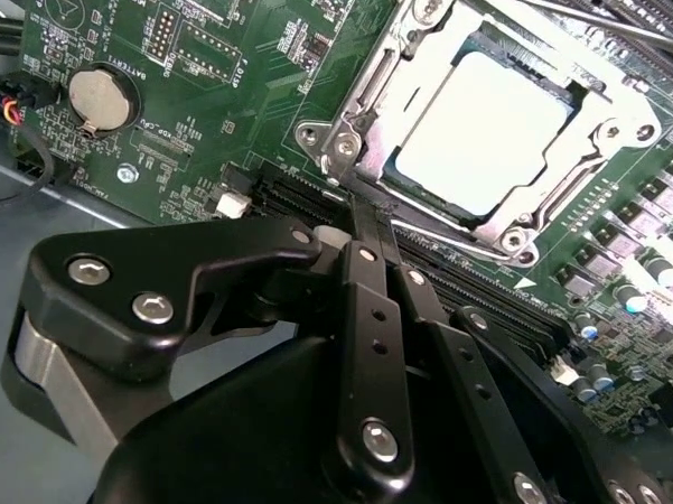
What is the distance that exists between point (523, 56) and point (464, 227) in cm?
5.8

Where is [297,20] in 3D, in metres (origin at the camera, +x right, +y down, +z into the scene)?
(-0.012, -0.070, 0.133)

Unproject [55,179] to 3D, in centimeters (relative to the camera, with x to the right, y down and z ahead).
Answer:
(-10.1, -2.6, 15.6)

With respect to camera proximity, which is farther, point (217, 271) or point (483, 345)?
point (483, 345)

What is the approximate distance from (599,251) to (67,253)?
0.557 feet

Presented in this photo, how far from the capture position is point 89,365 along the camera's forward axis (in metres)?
0.068

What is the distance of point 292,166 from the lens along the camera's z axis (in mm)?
158

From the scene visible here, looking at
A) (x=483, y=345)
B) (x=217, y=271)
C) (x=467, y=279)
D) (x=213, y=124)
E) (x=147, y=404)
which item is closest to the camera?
(x=147, y=404)

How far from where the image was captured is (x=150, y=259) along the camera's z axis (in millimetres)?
80

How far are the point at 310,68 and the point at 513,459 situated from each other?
0.120 m

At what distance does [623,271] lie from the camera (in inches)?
6.75

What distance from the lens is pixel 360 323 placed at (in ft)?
0.284

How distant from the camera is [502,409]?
82 millimetres

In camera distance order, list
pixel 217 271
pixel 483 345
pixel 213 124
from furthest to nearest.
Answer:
pixel 213 124, pixel 483 345, pixel 217 271

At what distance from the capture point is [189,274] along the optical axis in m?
0.081

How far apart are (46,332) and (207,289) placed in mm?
29

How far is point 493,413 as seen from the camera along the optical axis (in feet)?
0.260

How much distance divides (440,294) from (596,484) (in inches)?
4.01

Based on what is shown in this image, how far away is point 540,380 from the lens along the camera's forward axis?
0.104m

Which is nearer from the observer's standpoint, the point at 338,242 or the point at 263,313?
the point at 263,313

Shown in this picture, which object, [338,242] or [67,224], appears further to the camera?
[67,224]

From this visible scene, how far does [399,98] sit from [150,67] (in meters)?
0.081

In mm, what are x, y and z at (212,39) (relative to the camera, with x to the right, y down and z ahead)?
(-39, -67, 137)
